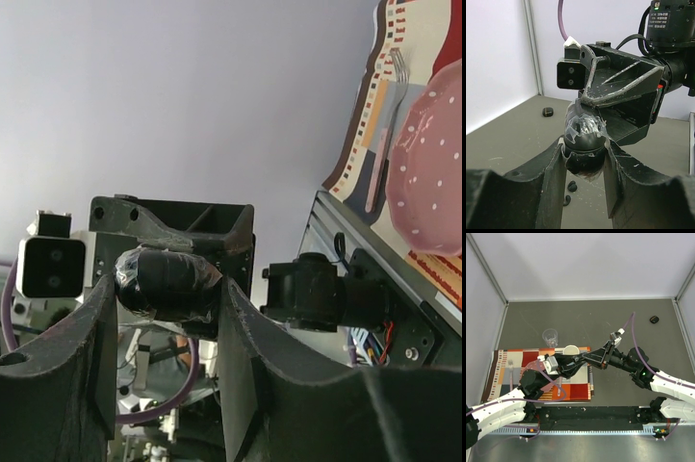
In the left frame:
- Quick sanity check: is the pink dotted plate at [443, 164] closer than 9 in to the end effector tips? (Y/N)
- N
